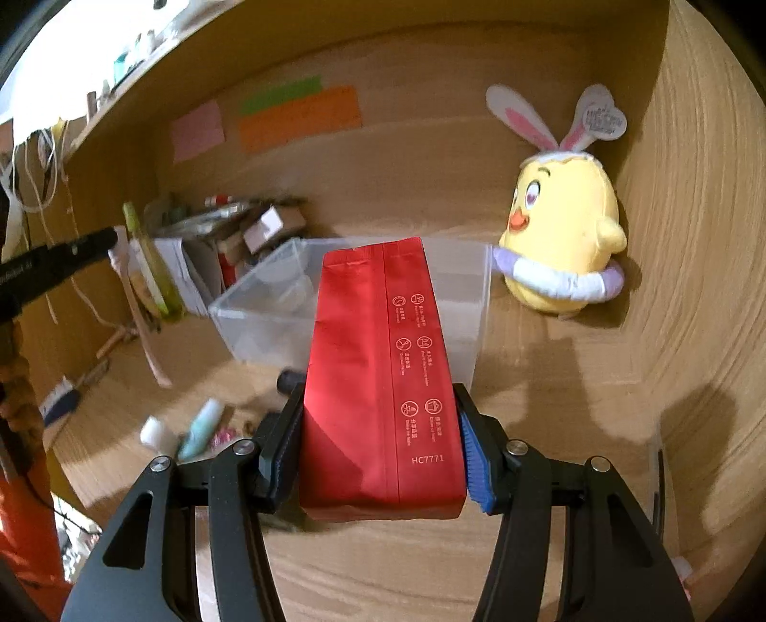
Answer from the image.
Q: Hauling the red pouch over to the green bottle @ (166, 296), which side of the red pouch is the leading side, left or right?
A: left
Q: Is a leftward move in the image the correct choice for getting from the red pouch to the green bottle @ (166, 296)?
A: yes
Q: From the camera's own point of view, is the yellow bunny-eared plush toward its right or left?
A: right
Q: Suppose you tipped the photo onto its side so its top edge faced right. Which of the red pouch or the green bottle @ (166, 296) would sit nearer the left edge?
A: the red pouch
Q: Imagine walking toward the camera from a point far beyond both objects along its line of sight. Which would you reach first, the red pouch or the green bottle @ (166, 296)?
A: the green bottle
